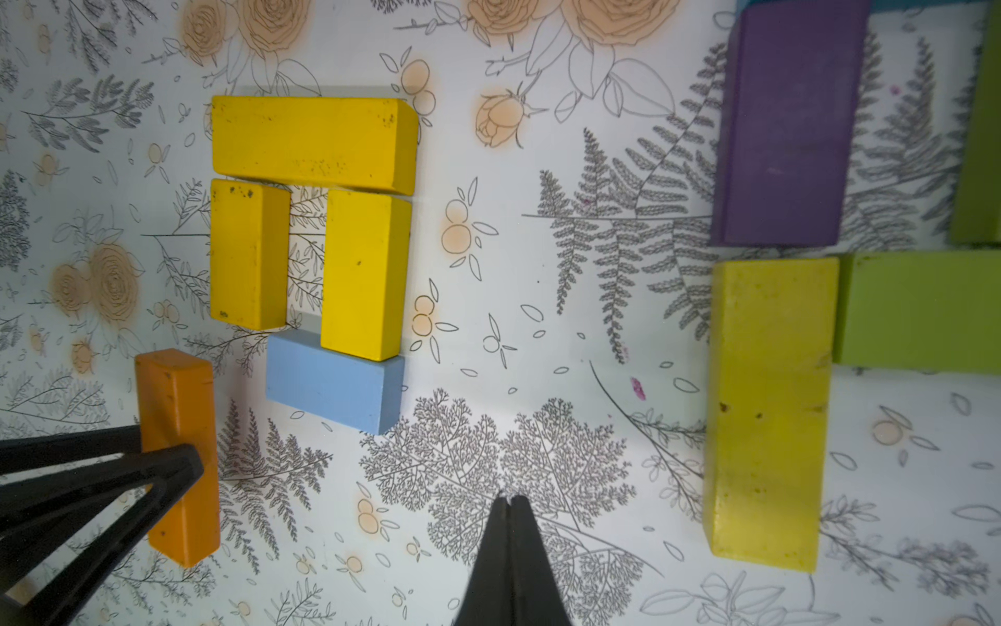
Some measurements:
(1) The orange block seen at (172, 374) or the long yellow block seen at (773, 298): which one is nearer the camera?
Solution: The long yellow block
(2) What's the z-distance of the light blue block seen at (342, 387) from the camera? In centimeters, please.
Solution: Around 14.6 centimeters
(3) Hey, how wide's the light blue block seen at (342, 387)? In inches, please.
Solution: Around 1.1 inches
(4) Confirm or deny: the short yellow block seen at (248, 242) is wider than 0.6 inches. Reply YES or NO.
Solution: YES
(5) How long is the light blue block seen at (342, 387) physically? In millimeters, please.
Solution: Around 62 millimeters
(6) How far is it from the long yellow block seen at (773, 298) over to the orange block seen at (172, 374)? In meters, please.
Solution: Around 0.214 meters
